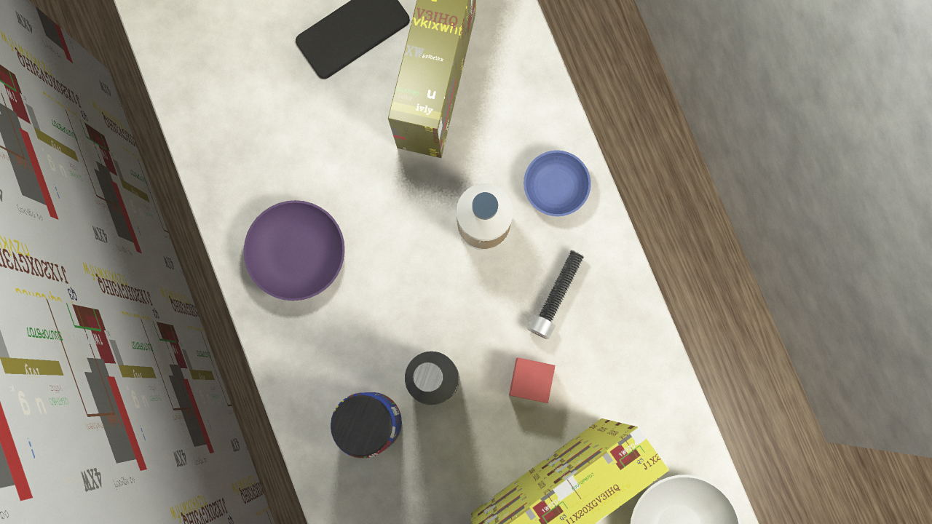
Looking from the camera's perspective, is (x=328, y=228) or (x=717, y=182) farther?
(x=717, y=182)

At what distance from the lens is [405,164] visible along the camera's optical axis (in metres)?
1.337

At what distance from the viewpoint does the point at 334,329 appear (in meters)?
1.312

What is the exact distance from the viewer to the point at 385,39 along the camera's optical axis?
135.5 centimetres

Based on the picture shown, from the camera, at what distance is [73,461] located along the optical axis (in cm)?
114.1

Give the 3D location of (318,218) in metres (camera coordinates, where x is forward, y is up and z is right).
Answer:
(1.316, 0.055, -0.187)

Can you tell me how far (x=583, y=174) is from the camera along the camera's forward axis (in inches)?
51.82

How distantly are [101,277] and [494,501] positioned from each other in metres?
0.670

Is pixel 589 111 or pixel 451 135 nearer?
pixel 451 135

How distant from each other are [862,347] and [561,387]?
1.899 ft

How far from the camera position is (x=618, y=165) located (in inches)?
79.70

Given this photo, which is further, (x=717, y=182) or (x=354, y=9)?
(x=717, y=182)

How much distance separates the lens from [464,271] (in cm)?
132.0

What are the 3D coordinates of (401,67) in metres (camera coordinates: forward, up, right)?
(1.198, 0.225, -0.074)

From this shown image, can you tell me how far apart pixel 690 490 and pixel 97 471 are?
0.705 metres

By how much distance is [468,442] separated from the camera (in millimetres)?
1294

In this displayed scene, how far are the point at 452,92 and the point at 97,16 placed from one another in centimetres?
110.5

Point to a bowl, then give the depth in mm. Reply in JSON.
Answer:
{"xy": [294, 250], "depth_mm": 1320}
